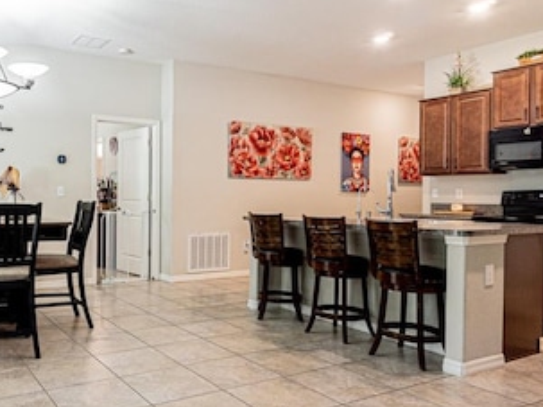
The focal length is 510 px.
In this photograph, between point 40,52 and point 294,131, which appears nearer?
point 40,52

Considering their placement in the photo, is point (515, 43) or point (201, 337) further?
point (515, 43)

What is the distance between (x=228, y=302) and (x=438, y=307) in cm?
216

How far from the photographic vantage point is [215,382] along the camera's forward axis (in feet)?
9.87

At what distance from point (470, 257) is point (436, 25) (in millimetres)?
2904

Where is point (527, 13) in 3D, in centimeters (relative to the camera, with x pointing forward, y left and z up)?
(531, -224, 173)

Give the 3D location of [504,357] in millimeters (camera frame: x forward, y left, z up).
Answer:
(3795, -1478, -1023)

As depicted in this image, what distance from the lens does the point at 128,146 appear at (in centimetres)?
684

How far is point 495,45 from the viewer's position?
6.32m

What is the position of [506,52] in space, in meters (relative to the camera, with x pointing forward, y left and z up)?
(6.25, -2.44, 1.63)

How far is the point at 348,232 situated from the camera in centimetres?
475

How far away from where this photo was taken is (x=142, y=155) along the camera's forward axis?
659 centimetres

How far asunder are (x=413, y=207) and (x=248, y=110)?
3.76m

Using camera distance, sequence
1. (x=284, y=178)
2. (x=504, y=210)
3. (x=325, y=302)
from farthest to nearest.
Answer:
(x=284, y=178) > (x=504, y=210) > (x=325, y=302)

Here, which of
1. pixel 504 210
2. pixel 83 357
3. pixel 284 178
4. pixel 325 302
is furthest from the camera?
pixel 284 178

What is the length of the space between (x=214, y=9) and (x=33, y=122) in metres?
2.50

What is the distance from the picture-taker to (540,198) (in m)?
5.81

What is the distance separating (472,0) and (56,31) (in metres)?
3.82

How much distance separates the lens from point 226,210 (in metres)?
6.87

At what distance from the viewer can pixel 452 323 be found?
3.53 m

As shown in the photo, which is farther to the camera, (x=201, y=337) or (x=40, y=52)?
(x=40, y=52)

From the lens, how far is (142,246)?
656 cm

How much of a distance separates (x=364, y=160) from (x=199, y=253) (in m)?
3.30
